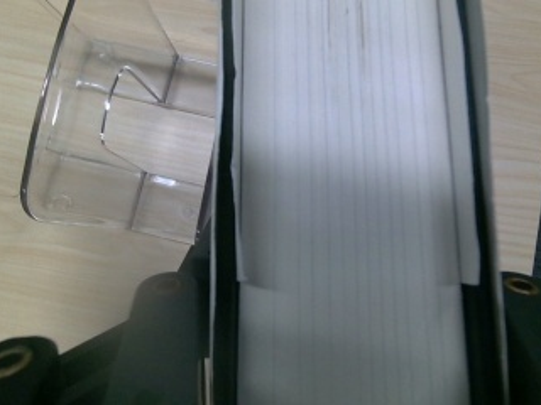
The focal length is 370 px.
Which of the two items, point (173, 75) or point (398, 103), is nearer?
point (398, 103)

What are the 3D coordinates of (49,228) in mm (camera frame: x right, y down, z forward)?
(-171, 20, 291)

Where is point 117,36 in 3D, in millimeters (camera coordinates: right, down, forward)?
(-122, -134, 299)

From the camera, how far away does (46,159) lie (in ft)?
0.969

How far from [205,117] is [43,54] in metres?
0.143

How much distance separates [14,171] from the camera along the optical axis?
0.297m

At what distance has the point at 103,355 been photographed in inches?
2.56

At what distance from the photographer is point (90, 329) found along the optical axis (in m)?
0.283

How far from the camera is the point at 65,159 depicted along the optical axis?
29.4 centimetres

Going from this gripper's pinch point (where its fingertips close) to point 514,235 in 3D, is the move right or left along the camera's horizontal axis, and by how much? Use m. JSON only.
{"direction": "right", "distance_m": 0.171}

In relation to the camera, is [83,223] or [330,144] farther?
[83,223]

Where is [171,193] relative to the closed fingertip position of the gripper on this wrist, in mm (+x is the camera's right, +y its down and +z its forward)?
(-90, -14, 175)

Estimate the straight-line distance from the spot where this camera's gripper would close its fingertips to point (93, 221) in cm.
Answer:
23.2

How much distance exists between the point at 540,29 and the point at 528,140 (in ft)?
0.300

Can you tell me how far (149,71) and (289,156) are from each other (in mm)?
267

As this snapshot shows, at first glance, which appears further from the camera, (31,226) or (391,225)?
(31,226)

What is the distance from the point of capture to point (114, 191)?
0.951ft

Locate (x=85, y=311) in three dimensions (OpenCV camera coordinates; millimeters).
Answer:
(-140, 83, 285)

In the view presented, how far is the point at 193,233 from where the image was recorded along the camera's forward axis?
284 millimetres

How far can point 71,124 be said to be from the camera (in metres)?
0.297

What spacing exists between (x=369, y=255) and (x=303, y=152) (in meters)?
0.022

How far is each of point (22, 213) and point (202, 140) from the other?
0.151 m

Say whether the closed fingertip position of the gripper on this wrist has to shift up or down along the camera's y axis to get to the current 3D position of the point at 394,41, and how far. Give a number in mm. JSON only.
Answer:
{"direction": "up", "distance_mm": 37}

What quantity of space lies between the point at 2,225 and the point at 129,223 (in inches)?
3.94

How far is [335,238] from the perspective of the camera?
66 millimetres
